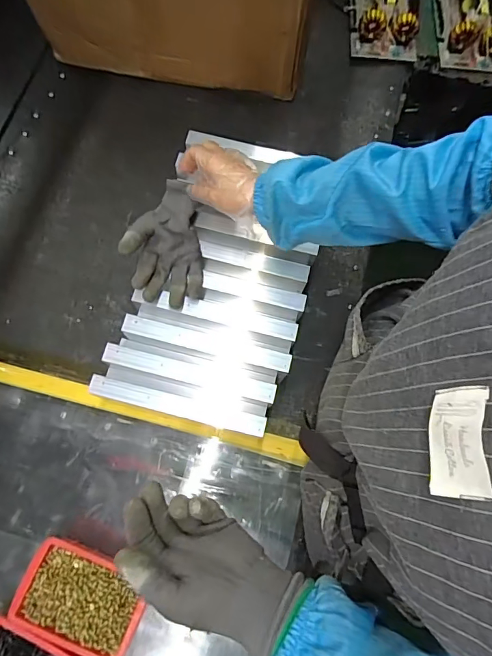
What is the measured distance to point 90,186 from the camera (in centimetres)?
70.7

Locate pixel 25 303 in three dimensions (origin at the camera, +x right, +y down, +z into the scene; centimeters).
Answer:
(-35.5, -4.0, 66.5)

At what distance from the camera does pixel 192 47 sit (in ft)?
2.336

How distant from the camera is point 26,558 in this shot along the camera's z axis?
1.835 feet

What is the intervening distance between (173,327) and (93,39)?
0.557 meters

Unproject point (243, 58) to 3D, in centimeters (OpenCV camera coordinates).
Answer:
(-0.4, -46.9, 71.9)

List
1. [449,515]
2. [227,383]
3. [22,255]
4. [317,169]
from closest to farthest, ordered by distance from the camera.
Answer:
[449,515] < [317,169] < [227,383] < [22,255]

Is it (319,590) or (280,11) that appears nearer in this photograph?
(319,590)

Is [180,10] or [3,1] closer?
[180,10]

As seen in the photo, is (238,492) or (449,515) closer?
(449,515)

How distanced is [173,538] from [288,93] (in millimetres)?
759

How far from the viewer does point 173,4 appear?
2.119 ft

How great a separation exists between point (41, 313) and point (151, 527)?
0.427m

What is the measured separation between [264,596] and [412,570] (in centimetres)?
14.6

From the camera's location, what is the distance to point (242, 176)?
49.0 centimetres

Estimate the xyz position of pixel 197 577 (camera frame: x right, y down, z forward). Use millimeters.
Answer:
(-39, 199, 329)

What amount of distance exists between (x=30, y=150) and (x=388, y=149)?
24.67 inches

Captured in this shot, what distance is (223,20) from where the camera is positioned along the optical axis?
659mm

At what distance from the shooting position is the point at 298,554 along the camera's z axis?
0.570 meters

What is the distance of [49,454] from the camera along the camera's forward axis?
601 mm

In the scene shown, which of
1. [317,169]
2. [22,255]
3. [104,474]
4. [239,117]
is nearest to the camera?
[317,169]

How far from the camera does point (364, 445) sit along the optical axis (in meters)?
0.277

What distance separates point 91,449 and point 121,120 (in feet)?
1.910
